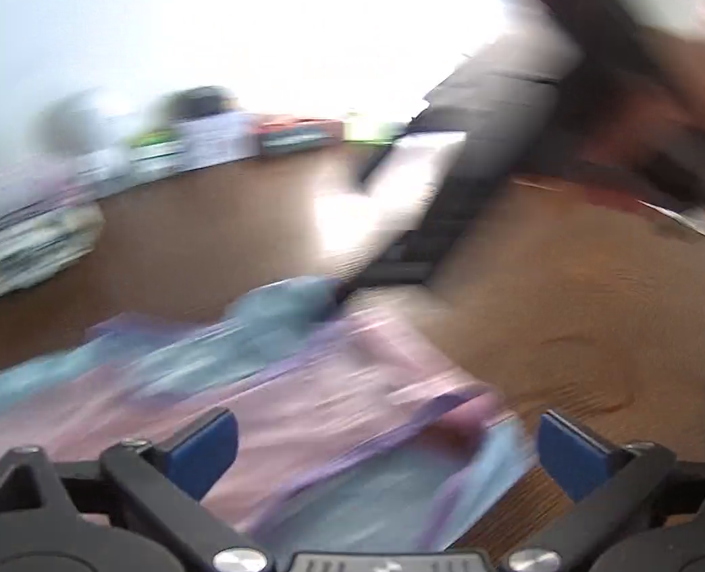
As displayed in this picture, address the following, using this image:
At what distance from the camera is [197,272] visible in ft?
1.409

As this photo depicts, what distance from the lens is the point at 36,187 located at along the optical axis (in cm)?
39.7

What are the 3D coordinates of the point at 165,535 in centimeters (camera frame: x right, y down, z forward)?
(-2.8, 3.7, 6.4)

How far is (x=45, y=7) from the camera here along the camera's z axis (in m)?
0.483

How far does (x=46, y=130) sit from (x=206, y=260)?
358mm

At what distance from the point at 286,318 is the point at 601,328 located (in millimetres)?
243

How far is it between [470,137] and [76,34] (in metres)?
0.605

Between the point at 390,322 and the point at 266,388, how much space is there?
10.0 cm

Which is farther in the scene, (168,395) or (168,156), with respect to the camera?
(168,156)

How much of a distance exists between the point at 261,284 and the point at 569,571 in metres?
0.376

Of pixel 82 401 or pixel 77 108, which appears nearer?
pixel 82 401

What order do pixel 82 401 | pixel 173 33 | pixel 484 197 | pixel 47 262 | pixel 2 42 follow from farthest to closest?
1. pixel 173 33
2. pixel 2 42
3. pixel 47 262
4. pixel 82 401
5. pixel 484 197

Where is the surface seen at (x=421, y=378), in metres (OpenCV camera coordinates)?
(0.042, 0.058, 0.309)

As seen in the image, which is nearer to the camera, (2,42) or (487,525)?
(487,525)

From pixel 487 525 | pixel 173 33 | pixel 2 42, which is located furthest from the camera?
pixel 173 33

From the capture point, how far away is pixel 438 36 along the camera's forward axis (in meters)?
0.831

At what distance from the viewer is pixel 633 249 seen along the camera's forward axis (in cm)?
46.5

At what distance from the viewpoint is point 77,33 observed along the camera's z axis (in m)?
0.527

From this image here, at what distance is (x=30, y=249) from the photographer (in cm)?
40.3

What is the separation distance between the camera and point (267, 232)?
488mm

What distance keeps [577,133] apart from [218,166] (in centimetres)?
55.0

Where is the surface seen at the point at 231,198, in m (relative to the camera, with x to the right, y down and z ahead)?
(-0.138, -0.099, 0.554)

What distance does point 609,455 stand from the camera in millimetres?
94
